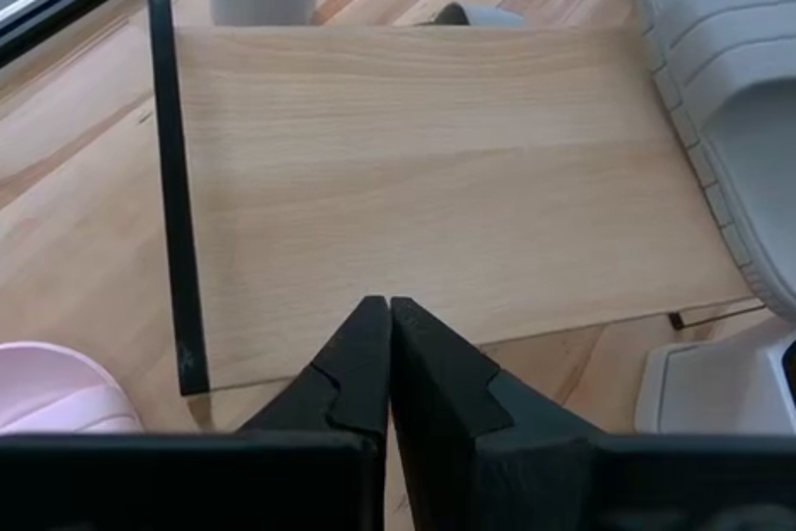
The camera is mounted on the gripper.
Prompt: Looking at the image, how far left or right of the fingertips is the pink slide at column 28, row 387, in cm?
Response: Best guess: 20.5cm to the left.

Prompt: Measure the sideways offset of the grey slide at column 764, row 57 from the jaws. Give it in cm.
Response: Roughly 22.0cm to the right for the grey slide at column 764, row 57.

Prompt: Determine if the end effector, advanced 30cm along its pointing direction, would still be short of the grey slide at column 764, row 57. Yes or no?
Response: no

Prompt: How far must the end effector move forward until its tips are level with the pink slide at column 28, row 387, in cm?
Response: The pink slide at column 28, row 387: 18.3cm.

